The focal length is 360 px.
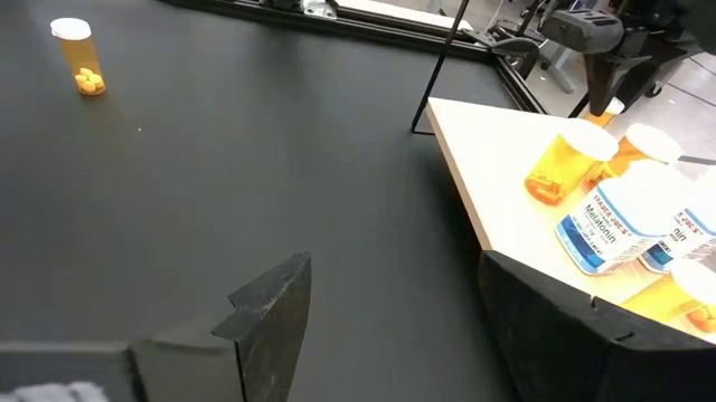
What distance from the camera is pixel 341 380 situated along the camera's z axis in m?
0.229

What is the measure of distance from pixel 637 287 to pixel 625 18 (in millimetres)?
225

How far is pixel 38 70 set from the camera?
347mm

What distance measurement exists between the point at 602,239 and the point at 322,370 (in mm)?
214

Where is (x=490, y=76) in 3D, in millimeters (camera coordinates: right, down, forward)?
(212, -206, 585)

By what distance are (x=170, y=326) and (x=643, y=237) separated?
1.022ft

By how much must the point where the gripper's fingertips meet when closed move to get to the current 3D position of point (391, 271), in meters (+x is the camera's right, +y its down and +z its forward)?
(0.014, 0.037, 0.183)

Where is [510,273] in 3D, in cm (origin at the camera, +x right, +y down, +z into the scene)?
(3.6, 1.7, 8.7)

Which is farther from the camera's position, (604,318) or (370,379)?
(370,379)

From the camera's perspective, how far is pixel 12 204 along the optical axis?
0.253 meters

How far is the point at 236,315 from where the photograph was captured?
0.215 feet

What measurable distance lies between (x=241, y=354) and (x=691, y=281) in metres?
0.268

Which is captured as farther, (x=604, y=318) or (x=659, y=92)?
(x=659, y=92)

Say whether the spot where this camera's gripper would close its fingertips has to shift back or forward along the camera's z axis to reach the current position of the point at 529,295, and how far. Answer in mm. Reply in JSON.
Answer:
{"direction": "back", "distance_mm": 31}

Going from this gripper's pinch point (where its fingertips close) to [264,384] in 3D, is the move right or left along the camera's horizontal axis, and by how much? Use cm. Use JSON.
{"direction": "left", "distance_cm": 2.9}

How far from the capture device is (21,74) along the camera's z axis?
1.115 feet

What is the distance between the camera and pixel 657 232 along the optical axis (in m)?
0.237

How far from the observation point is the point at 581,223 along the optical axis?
27.2cm

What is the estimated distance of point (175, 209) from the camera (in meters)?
0.283

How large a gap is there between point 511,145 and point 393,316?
0.221 metres

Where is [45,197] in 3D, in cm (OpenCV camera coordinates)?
(-23.1, -0.5, 26.3)

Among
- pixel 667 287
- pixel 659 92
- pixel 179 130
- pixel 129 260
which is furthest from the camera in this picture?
pixel 659 92

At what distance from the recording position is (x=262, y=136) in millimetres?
362

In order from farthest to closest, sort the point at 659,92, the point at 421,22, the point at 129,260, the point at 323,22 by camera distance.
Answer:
the point at 659,92
the point at 421,22
the point at 323,22
the point at 129,260

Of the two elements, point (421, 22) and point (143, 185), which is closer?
point (143, 185)

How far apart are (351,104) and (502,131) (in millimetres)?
175

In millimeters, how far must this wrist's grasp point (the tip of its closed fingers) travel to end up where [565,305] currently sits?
49
